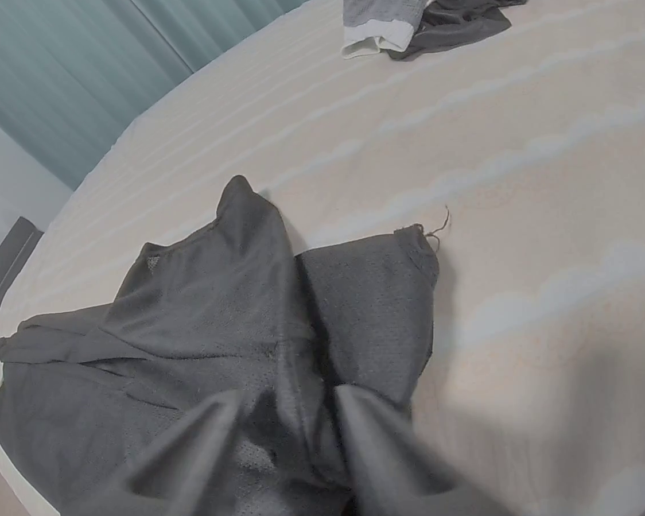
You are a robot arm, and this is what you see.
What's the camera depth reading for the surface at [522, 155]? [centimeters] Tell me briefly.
Looks like 14.4 cm.
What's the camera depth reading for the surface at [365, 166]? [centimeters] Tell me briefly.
Looks like 19.8 cm.
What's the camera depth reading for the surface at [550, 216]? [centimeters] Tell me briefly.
Looks like 12.0 cm.
